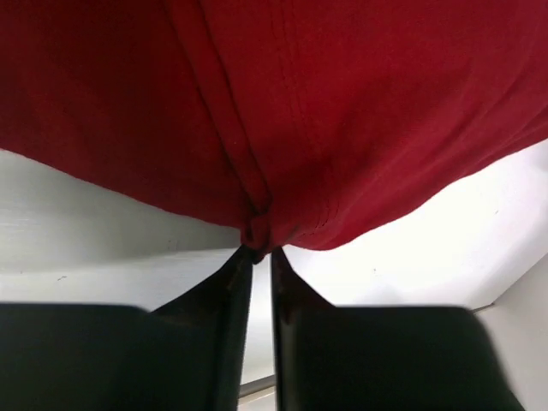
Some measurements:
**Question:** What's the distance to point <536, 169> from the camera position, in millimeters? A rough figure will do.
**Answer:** 286

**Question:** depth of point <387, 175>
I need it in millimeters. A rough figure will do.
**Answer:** 146

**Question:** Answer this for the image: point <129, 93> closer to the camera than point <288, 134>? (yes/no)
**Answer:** Yes

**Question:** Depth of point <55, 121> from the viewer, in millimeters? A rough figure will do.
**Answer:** 80

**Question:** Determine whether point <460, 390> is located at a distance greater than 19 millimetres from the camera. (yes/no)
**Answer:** Yes

